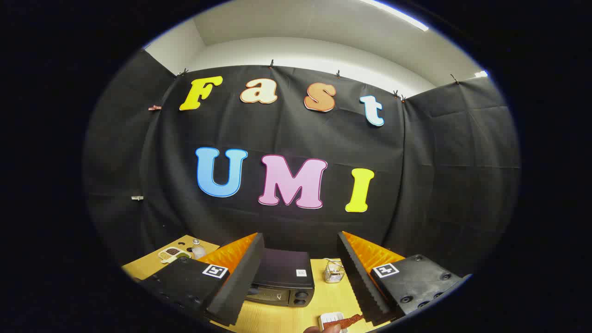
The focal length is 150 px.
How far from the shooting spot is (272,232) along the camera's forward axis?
78.0 cm

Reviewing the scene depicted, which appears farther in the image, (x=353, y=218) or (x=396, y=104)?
(x=396, y=104)

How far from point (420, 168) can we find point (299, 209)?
888 mm

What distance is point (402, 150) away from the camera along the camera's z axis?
94.6cm

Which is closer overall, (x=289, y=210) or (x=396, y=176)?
(x=289, y=210)

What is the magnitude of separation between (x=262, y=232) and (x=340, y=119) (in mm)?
911

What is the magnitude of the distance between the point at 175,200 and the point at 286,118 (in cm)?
91.9

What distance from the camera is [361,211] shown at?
2.794 ft

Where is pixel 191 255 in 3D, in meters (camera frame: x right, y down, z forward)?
(-0.557, 0.483, 0.497)

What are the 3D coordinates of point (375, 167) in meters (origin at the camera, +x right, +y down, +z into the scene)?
(0.476, -0.040, 0.888)

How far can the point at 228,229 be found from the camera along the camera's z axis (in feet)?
2.475

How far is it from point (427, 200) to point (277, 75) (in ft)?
4.688

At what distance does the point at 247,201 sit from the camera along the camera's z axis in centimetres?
78.0

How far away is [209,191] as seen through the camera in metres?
0.755

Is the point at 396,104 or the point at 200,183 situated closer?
the point at 200,183

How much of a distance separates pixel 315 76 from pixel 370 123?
56.4 cm

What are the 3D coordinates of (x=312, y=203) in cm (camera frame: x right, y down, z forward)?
(6.6, 19.3, 81.6)

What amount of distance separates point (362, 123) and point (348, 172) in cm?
40.5

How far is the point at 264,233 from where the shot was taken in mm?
776

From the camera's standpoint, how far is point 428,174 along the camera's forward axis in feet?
2.493

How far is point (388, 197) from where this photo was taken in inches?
35.00
